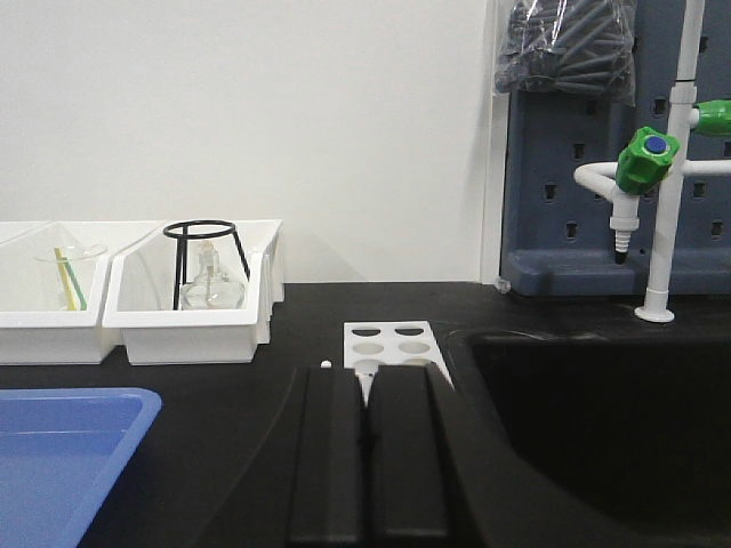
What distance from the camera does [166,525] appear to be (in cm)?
37.8

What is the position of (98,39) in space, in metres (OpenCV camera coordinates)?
(-0.359, -0.295, 0.767)

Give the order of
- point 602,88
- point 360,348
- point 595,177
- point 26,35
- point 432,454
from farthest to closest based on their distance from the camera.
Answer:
point 26,35
point 602,88
point 595,177
point 360,348
point 432,454

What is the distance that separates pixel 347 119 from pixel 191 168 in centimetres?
23.4

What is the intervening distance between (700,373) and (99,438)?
629 mm

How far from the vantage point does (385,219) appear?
2.733 ft

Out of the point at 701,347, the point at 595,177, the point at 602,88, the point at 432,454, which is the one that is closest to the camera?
the point at 432,454

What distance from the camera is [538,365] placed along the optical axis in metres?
0.660

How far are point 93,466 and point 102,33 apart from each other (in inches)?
22.94

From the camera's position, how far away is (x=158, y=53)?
0.771 metres

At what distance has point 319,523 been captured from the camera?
0.072 metres

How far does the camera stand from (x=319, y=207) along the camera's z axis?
0.828 m

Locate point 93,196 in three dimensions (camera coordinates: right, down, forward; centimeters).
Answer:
(-39.6, -9.0, 82.7)

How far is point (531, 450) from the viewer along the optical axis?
68.8cm

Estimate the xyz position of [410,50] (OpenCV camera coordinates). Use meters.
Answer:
(0.058, -0.280, 0.767)

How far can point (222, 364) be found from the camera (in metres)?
0.600

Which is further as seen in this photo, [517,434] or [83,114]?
[83,114]

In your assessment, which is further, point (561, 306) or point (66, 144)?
point (66, 144)

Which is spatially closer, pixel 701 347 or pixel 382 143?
pixel 701 347

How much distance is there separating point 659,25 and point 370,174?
1.367 feet

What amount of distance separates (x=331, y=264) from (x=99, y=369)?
0.358 metres

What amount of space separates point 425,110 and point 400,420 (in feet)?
2.408

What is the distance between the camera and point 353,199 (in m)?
0.825
